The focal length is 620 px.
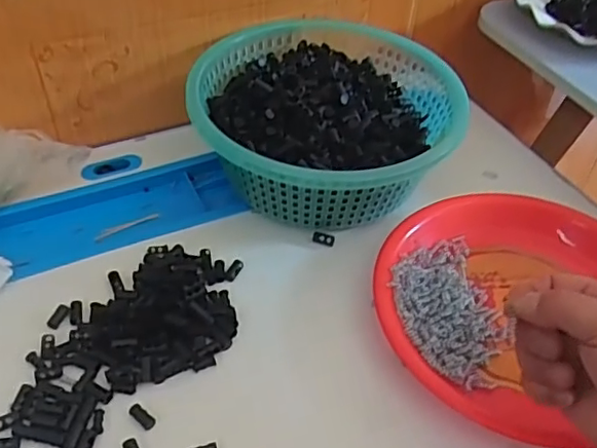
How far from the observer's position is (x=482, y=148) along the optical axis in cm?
65.0

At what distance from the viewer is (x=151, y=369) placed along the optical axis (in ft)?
1.415

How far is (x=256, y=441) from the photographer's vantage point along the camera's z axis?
1.333 ft

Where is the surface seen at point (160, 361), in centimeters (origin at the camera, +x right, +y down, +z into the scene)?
(-9.7, 9.7, 43.4)

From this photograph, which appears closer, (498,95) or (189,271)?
(189,271)

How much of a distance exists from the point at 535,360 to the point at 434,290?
133mm

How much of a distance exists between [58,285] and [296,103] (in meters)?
0.252

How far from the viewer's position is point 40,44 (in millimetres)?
556

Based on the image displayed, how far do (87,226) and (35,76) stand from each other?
147 mm

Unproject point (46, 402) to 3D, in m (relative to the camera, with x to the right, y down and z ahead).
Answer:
(-0.171, 0.121, 0.418)

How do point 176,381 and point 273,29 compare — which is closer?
point 176,381

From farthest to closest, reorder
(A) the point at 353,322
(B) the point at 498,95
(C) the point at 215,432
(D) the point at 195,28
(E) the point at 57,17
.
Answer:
(B) the point at 498,95 > (D) the point at 195,28 > (E) the point at 57,17 > (A) the point at 353,322 > (C) the point at 215,432

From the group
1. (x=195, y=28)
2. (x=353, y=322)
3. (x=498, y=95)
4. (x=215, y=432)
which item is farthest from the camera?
(x=498, y=95)

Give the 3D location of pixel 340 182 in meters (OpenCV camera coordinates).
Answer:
(0.033, -0.033, 0.481)

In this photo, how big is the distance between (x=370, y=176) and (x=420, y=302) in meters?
0.106

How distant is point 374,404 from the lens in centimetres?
41.7

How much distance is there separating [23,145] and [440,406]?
41.2 cm

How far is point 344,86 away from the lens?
0.590 metres

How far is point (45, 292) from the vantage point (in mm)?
489

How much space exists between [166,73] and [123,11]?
75 mm

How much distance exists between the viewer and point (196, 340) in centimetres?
44.4

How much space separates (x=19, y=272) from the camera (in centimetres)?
50.8

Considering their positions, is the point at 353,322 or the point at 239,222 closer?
the point at 353,322
